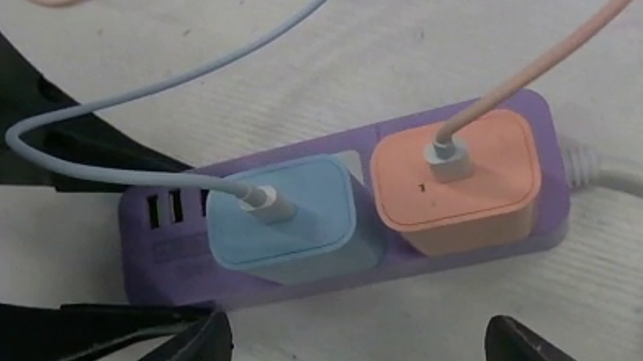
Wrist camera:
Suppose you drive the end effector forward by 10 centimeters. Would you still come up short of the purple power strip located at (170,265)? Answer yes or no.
no
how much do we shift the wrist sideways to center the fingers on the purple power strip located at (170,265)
Measured left/right from the fingertips, the purple power strip located at (170,265) sits 67 millimeters left.
